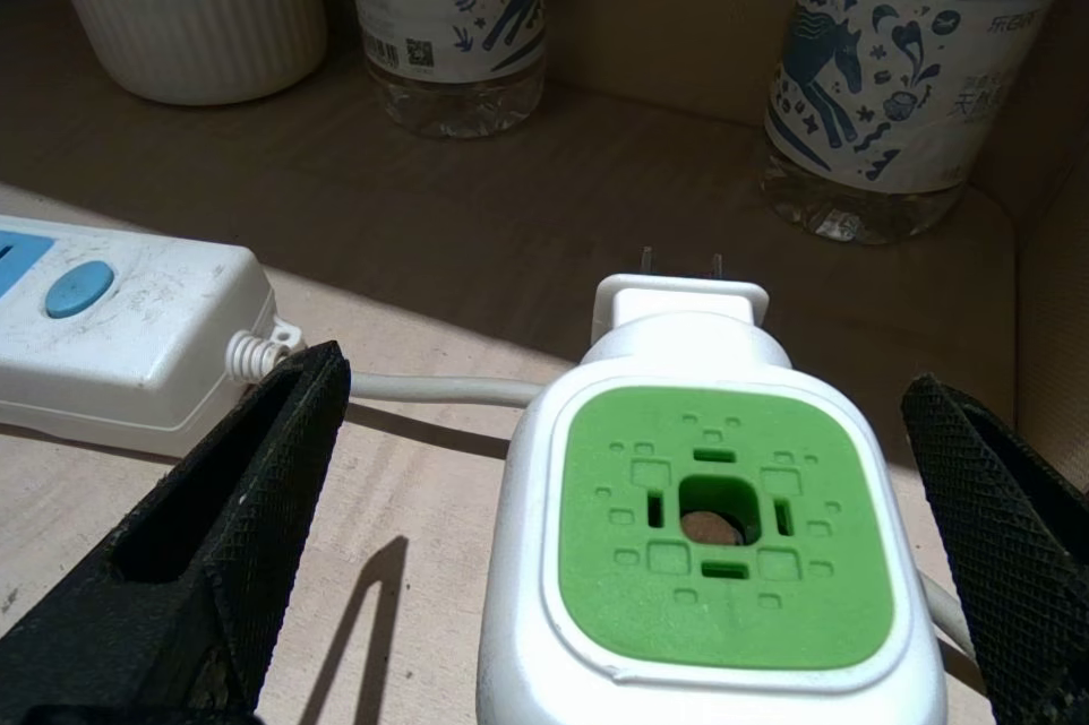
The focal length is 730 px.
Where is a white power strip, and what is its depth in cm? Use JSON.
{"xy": [91, 335], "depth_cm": 17.2}
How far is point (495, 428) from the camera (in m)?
0.20
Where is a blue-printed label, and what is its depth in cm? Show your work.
Position in the image: (895, 69)
Edges: (769, 96), (1005, 96)
Size in the image = 1005 - 769 = 236 px
Real size ~ 7.0 cm
Depth = focal length * real size / size in the image = 730 * 7.0 / 236 = 21.7 cm
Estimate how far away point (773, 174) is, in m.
0.26
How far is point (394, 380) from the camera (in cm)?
18.0
